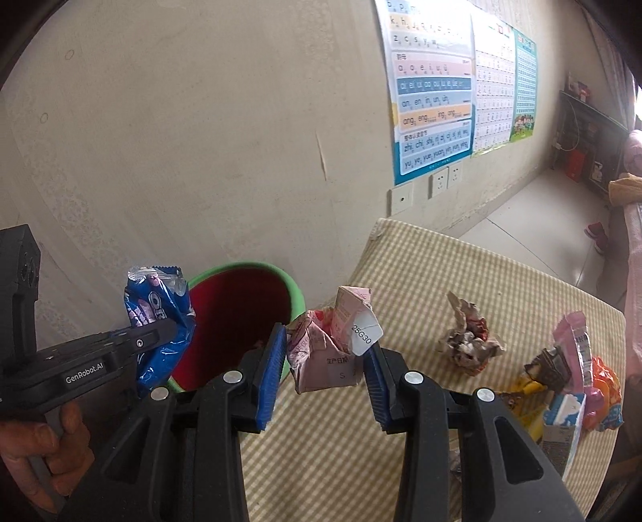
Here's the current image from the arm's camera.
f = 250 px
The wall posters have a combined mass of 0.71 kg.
(1) How far is the crumpled paper ball @ (468, 341) from where the picture was taken? [metres]
Solution: 0.232
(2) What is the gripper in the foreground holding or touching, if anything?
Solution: A crumpled pink carton
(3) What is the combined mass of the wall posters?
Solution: 0.71 kg
(4) Find the real distance, not the image one, between the crumpled paper ball @ (468, 341) and the spot @ (502, 281). [metres]
Solution: 0.151
(5) So how far is the crumpled pink carton @ (333, 345) from pixel (324, 164)? [metres]
Solution: 0.454
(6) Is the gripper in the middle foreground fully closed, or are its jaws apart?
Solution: Its jaws are apart, partly open
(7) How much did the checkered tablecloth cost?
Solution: The photo doesn't show what the tablecloth cost, so I can't tell.
